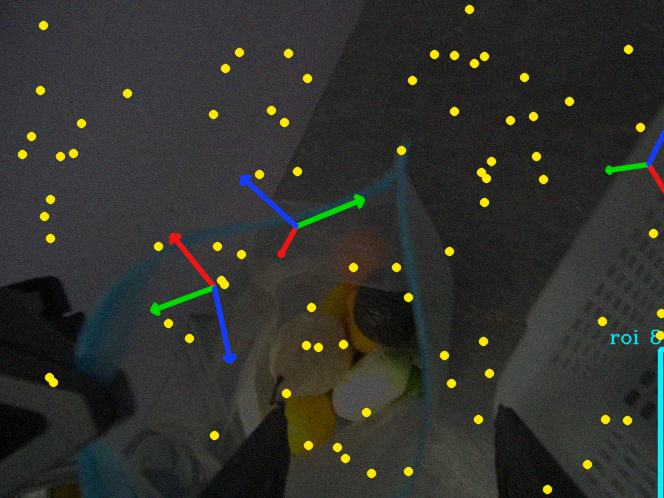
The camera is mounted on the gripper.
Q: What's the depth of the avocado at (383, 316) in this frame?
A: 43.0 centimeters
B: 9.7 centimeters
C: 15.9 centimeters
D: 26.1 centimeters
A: D
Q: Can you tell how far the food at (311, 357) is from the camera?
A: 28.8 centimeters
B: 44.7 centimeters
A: A
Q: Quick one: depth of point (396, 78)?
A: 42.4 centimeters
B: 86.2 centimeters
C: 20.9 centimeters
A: A
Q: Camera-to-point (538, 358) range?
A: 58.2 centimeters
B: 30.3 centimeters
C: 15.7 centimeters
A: C
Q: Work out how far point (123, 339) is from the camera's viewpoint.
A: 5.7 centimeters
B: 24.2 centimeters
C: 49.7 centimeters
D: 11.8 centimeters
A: D
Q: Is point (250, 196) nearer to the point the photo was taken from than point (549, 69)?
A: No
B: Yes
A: A
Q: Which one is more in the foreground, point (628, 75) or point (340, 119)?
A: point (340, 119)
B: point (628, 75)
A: B
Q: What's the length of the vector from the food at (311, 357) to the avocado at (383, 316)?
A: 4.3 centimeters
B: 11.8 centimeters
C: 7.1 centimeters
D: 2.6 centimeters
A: C
